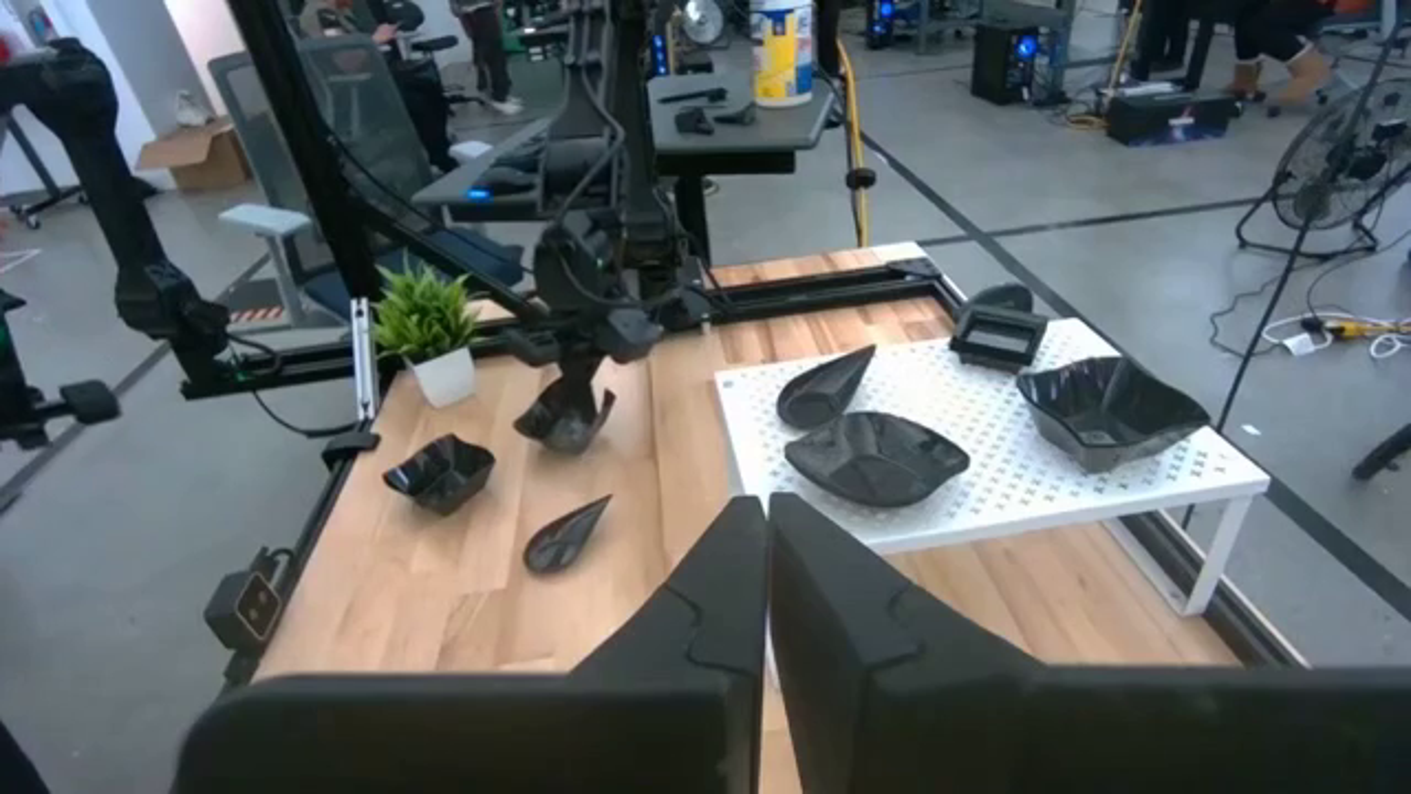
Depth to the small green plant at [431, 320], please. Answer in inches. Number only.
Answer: 31.0
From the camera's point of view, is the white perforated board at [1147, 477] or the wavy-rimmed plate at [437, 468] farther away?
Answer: wavy-rimmed plate
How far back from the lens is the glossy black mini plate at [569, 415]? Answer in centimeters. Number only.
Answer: 75.2
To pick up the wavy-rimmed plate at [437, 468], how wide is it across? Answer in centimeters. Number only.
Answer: 7.9
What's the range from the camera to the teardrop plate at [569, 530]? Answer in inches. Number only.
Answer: 24.7
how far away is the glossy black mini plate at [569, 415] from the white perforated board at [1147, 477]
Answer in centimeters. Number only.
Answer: 51.7
